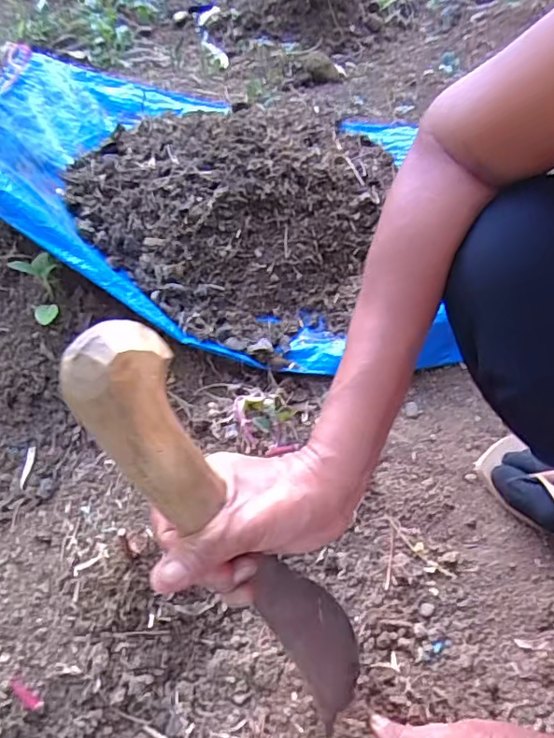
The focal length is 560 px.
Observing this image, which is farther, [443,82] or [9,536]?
[443,82]

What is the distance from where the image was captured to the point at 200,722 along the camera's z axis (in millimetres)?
447

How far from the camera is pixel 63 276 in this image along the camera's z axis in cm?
59.3

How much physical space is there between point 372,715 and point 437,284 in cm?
34.1

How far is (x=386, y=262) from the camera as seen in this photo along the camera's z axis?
0.34 meters

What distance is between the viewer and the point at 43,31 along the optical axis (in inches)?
44.83

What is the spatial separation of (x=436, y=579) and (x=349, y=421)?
11.04 inches

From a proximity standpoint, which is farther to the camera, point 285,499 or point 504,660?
point 504,660

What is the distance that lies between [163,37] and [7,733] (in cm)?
128.1

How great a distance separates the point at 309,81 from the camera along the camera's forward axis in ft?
3.42

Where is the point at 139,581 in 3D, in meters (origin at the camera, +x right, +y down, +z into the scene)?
(-0.114, 0.176, 0.457)

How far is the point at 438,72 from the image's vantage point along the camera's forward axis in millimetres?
1011

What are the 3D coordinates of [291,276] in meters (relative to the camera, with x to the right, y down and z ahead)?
(0.018, -0.111, 0.663)

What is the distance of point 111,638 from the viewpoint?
461 mm

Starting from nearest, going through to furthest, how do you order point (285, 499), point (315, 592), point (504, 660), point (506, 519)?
point (285, 499)
point (315, 592)
point (504, 660)
point (506, 519)

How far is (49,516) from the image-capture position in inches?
21.50

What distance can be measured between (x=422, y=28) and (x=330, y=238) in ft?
2.51

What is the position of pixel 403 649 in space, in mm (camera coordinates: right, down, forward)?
(110, 245, 484)

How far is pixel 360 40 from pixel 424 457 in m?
0.94

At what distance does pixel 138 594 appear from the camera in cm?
45.9

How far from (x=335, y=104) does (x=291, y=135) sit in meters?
0.30

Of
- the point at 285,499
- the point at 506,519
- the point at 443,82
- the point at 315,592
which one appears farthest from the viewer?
the point at 443,82

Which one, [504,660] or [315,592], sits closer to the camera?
[315,592]
